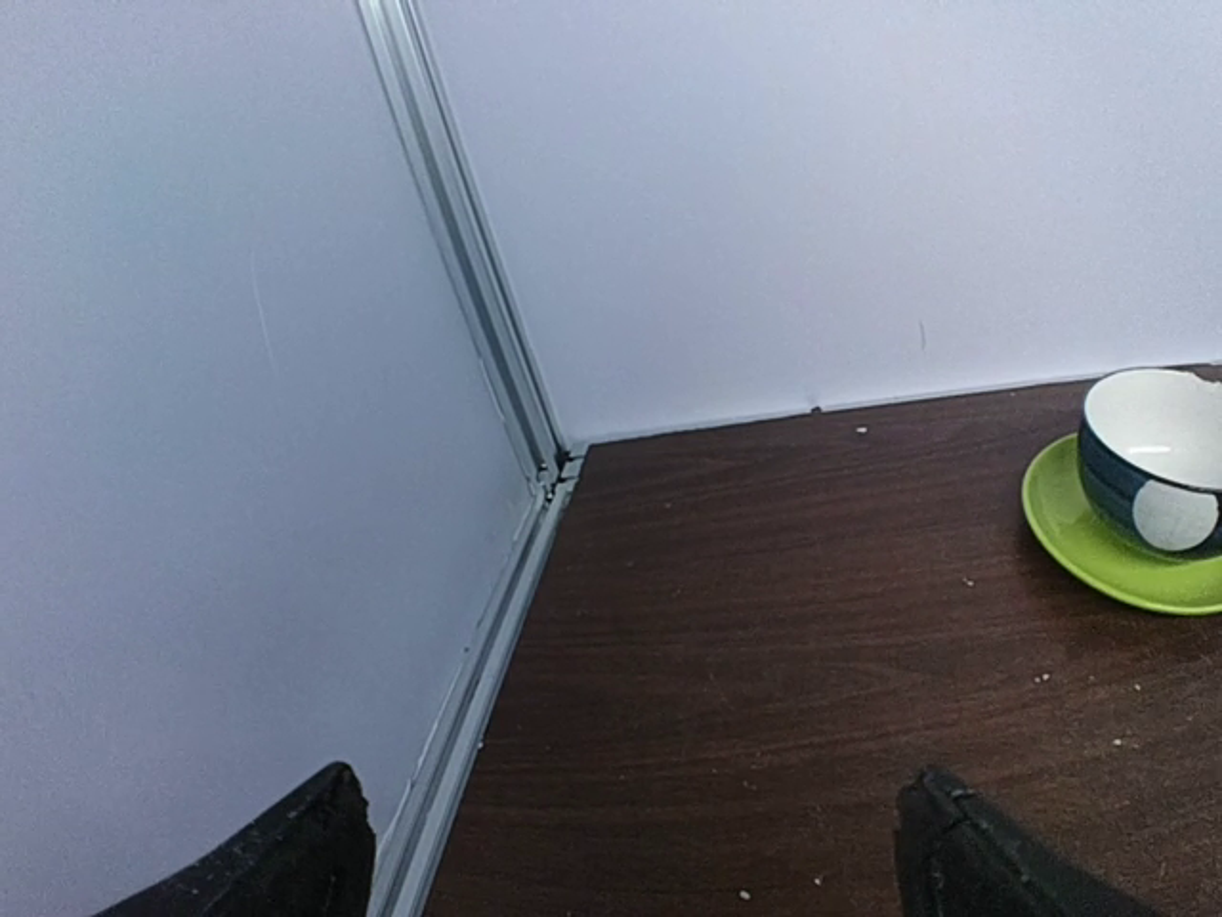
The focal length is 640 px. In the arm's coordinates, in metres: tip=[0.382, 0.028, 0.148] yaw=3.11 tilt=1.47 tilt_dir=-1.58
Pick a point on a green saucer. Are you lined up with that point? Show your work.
Green saucer: pixel (1148, 581)
Going straight down, the gripper lands: below the image
Gap right in the image ≈ 0.219 m
Gap up in the image ≈ 0.124 m
Image right, in the arm's axes = (cos(yaw), sin(yaw)) = (cos(3.11), sin(3.11)) = (-1.000, 0.032)
Image up, in the arm's axes = (-sin(yaw), cos(yaw)) = (-0.032, -1.000)
Move = gap right · image right + gap up · image up = 0.219 · (-1.000, 0.032) + 0.124 · (-0.032, -1.000) = (-0.223, -0.117) m
New position = tip + move = (0.382, 0.028) + (-0.223, -0.117) = (0.159, -0.089) m
Length of the move = √((-0.223)² + (-0.117)²) = 0.252 m
Lined up (within 0.02 m)? 0.252 ≥ 0.02, so no
